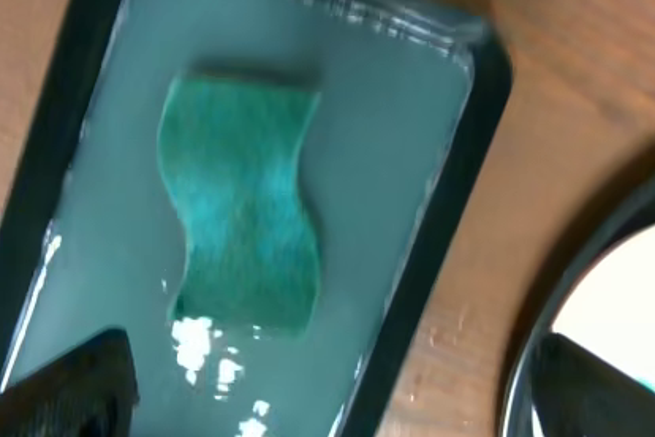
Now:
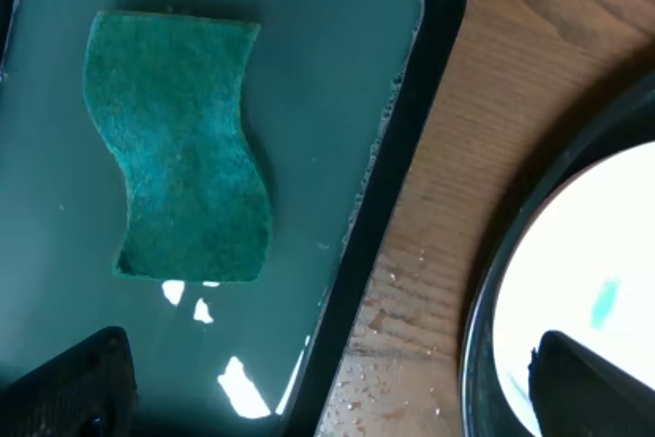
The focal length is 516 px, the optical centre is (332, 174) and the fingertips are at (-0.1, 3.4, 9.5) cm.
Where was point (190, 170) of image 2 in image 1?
[248, 225]
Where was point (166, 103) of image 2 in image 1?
[232, 162]
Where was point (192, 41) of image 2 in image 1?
[259, 106]
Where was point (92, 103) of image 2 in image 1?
[164, 160]
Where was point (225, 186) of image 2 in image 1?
[279, 241]
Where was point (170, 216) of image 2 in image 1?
[225, 267]
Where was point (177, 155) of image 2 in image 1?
[237, 211]
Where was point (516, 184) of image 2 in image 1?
[554, 254]
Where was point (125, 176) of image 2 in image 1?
[187, 229]
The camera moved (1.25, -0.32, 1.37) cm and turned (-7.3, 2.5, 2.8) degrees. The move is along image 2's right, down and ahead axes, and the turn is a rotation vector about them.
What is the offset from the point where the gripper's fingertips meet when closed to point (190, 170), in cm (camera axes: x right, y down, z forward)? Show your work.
Match in image 1: (248, 225)
Lens distortion: small
Corrected for the turn = (248, 225) rotated by (7.3, -2.5, -2.8) degrees = (226, 164)
Disparity in x = 226 - 190 = 36 px
Pixels from centre = 226 - 332 = -106 px
Depth = (focal length * move right - pixels from centre * move ahead) / disparity = (516 * 1.25 - (-106) * 1.37) / 36 = (645 - (-145.22)) / 36 = 790.22 / 36 = 22.0 cm
Right of the camera = (x - centre x) * depth / focal length = (190 - 332) * 22.0 / 516 = -6.1 cm
Down from the camera = (y - centre y) * depth / focal length = (170 - 174) * 22.0 / 516 = -0.2 cm
Offset = (right, down, depth) - fingertips = (-6.1, -0.2, 22.0) - (-0.1, 3.4, 9.5) = (-6.0, -3.6, 12.5) cm
If I closed now, would that point be between the fingertips? no
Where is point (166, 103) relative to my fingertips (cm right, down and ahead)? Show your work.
Match in image 1: (232, 162)
Lens distortion: small
Corrected for the turn = (232, 162) rotated by (7.3, -2.5, -2.8) degrees = (205, 101)
Disparity in x = 205 - 166 = 39 px
Pixels from centre = 205 - 332 = -127 px
Depth = (focal length * move right - pixels from centre * move ahead) / disparity = (516 * 1.25 - (-127) * 1.37) / 39 = (645 - (-173.99)) / 39 = 818.99 / 39 = 21.0 cm
Right of the camera = (x - centre x) * depth / focal length = (166 - 332) * 21.0 / 516 = -6.8 cm
Down from the camera = (y - centre y) * depth / focal length = (103 - 174) * 21.0 / 516 = -2.9 cm
Offset = (right, down, depth) - fingertips = (-6.8, -2.9, 21.0) - (-0.1, 3.4, 9.5) = (-6.7, -6.3, 11.5) cm
If I closed now, would that point be between the fingertips? no
